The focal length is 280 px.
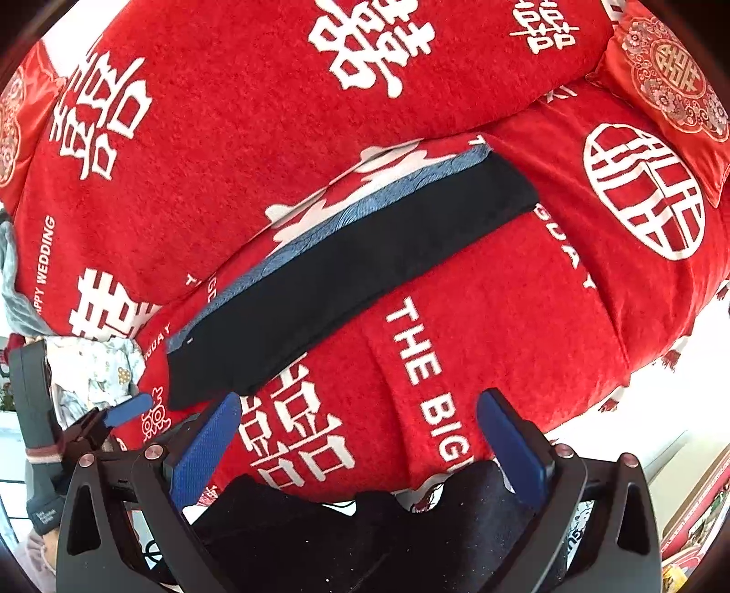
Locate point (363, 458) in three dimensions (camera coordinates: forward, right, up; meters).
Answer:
(0.349, 0.003, -0.198)

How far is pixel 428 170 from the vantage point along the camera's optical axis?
0.385m

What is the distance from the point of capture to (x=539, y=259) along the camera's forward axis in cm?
31.1

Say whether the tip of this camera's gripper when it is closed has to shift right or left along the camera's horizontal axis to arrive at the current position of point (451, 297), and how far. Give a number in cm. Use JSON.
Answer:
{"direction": "right", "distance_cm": 11.2}

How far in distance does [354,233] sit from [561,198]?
0.329m

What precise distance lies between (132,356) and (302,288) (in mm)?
655

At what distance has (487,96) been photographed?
330 millimetres

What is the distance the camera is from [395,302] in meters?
0.370

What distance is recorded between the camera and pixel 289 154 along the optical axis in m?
0.382

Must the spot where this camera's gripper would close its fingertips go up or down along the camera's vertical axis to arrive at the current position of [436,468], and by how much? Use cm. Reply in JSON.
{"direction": "down", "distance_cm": 16.4}

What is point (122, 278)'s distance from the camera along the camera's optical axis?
488 mm

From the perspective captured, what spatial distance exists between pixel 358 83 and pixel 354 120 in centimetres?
6.4

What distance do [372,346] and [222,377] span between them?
0.281 metres

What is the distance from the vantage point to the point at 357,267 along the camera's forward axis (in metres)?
0.387

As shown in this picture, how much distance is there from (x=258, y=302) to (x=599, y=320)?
0.521 m

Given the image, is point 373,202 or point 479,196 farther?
point 373,202

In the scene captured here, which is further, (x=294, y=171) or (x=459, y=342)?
(x=294, y=171)

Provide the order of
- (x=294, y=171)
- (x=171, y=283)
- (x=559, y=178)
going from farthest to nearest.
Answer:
1. (x=171, y=283)
2. (x=294, y=171)
3. (x=559, y=178)

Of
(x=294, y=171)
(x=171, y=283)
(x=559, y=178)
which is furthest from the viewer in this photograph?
(x=171, y=283)

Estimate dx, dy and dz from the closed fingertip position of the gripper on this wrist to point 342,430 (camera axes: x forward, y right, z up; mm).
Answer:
(233, -26, -124)

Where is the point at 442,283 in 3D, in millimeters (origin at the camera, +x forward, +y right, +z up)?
(351, 105, 39)

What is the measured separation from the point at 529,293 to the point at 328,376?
289 millimetres

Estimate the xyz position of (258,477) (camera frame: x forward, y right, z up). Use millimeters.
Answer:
(408, -178, -287)

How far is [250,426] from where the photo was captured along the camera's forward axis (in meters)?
0.425

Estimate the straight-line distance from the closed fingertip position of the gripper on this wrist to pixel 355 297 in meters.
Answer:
0.251

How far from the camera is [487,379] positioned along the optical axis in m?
0.306

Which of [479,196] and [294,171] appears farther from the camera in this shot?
[294,171]
